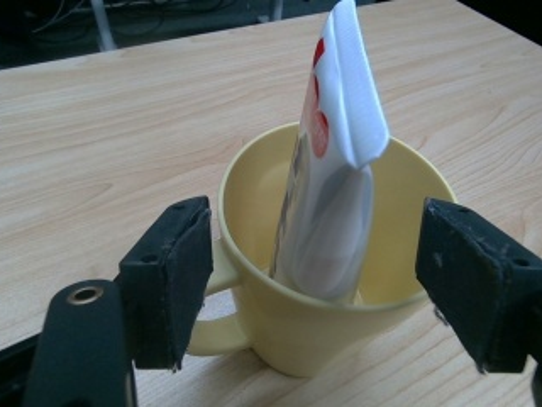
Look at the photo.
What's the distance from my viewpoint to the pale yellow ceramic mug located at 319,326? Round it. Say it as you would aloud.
Twelve centimetres.

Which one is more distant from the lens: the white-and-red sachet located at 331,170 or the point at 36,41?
The point at 36,41.

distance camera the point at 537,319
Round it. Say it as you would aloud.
Seven centimetres.

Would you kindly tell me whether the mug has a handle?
Yes, the mug has a handle.

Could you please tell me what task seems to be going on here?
The gripper seems to be reaching for the packet in the mug, or for the mug itself.

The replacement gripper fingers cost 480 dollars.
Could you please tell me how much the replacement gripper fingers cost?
480 dollars

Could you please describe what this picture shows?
A pale yellow mug with a white and red packet standing inside it sits on a light wooden table, with two black gripper fingers on either side.

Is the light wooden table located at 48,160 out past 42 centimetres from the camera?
No.

